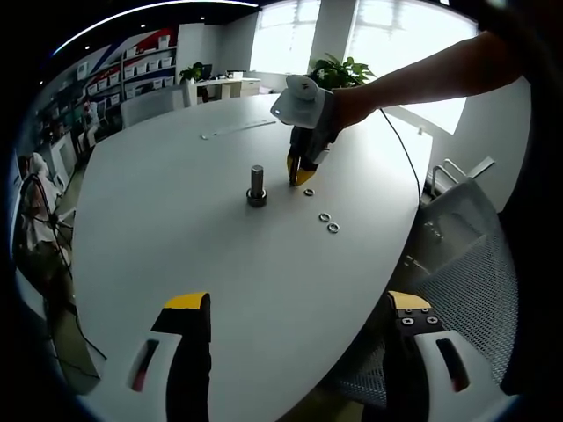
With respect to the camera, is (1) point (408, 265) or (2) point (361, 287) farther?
(1) point (408, 265)

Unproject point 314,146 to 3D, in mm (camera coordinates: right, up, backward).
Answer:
(37, 110, -281)

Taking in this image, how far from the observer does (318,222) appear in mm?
300

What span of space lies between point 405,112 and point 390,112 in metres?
0.221

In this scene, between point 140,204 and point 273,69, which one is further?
point 273,69

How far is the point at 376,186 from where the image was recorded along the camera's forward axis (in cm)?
41.4

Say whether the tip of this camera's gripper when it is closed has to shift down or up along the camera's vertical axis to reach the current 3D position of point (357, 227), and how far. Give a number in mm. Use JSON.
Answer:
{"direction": "up", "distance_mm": 39}

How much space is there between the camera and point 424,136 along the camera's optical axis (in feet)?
4.133

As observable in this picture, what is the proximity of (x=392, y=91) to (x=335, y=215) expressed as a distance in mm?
231

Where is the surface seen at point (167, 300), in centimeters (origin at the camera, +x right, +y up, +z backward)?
(-14.8, -10.1, -17.0)

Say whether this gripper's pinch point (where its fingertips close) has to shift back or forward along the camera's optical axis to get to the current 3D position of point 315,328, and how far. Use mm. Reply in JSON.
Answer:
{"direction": "forward", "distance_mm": 65}

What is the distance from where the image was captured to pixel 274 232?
10.69 inches

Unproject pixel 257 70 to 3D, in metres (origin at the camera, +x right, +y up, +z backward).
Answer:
(-0.705, 2.992, -2.944)

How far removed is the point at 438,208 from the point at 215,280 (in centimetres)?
48.4

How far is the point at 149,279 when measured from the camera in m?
0.181

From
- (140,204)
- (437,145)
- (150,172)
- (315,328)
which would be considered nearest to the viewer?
(315,328)

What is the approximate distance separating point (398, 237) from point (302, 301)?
218mm

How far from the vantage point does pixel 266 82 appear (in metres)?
2.957

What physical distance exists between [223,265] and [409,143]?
1090mm

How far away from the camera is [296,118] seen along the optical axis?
228 mm

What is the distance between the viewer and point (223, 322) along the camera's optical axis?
0.170 metres

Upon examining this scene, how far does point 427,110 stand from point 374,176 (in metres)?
2.389

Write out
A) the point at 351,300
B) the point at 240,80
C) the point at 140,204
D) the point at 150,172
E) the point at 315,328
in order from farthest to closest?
the point at 240,80 → the point at 150,172 → the point at 140,204 → the point at 351,300 → the point at 315,328

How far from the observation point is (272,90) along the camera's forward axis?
2.996 meters

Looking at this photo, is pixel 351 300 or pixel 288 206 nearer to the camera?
pixel 351 300

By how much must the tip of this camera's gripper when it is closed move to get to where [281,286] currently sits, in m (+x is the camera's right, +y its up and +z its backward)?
(-0.015, -0.026, -0.098)

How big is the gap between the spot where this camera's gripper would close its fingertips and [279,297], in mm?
96
